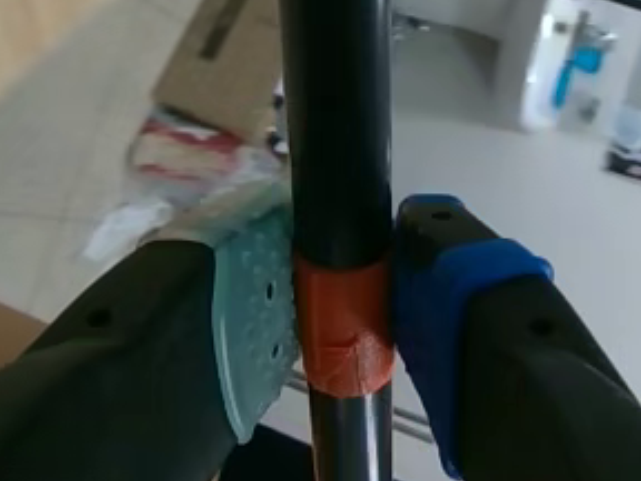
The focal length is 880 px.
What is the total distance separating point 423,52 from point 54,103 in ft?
3.72

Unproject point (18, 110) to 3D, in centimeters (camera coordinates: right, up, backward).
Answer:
(-49.8, 21.9, -150.8)

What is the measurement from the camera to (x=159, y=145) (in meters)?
1.90

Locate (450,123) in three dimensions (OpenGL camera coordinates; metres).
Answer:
(0.361, 0.324, -2.383)

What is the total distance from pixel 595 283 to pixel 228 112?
3.564 ft

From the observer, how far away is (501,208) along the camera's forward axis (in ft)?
7.71

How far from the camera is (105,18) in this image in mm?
1642

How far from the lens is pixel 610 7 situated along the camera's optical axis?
7.267 feet

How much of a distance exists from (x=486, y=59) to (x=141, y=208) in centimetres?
100.7

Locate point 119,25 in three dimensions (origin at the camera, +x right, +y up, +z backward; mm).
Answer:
(-376, 406, -1679)

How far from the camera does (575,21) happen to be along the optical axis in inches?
81.30

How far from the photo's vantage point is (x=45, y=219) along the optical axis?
1694mm

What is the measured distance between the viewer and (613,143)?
7.362 ft

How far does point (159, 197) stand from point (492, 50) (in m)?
0.98

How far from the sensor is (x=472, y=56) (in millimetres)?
2350

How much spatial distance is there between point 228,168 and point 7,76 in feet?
5.28

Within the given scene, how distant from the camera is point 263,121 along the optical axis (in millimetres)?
1848
